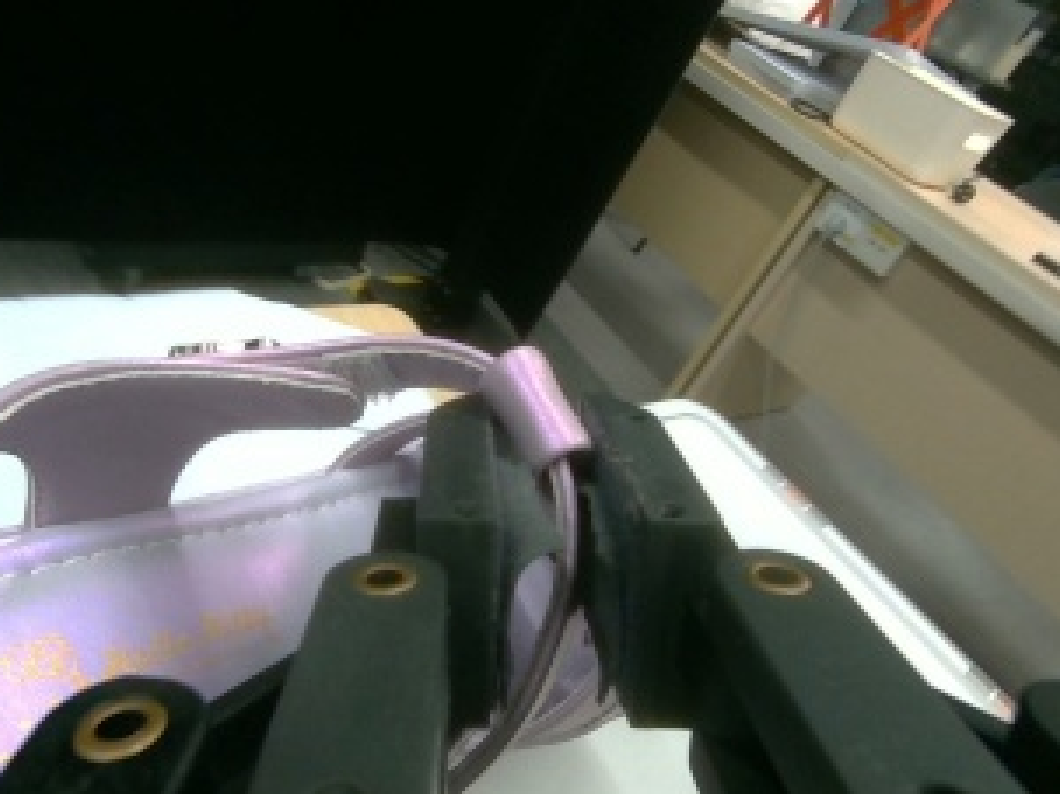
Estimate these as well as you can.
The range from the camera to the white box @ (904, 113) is 140.2 centimetres.
